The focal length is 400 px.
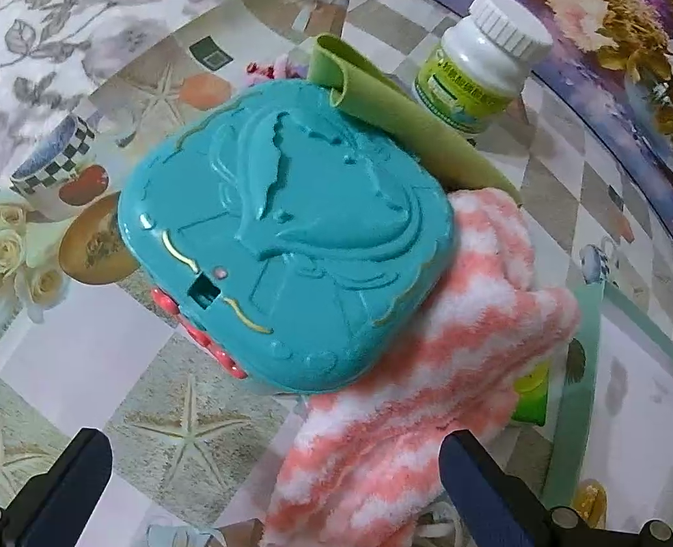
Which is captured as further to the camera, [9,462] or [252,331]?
[9,462]

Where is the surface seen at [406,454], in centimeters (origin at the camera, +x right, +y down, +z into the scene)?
(2.9, 6.9, 14.2)

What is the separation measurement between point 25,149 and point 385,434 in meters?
0.23

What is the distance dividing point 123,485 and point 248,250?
119mm

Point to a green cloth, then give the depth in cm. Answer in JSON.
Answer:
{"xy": [397, 112], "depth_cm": 11.4}

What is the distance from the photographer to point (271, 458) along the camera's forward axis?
155 mm

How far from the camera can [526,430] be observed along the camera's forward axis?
204mm

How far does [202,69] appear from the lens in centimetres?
21.1

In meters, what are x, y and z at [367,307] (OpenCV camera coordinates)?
(0.008, 0.008, 0.096)

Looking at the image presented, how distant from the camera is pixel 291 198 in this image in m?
0.10

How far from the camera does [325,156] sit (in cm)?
10.6

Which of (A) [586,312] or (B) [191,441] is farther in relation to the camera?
(A) [586,312]

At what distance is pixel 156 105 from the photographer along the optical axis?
0.632 ft

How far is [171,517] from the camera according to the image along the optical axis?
0.432 ft

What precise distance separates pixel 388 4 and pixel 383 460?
37.1 cm

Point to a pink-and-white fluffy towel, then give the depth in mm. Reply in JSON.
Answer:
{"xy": [377, 458], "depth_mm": 143}

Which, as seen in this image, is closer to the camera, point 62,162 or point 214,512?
point 214,512

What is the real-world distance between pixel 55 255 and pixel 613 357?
0.36 metres

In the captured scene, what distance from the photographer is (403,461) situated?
0.14m

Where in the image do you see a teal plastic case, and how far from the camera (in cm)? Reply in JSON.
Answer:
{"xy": [288, 236], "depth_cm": 9.4}
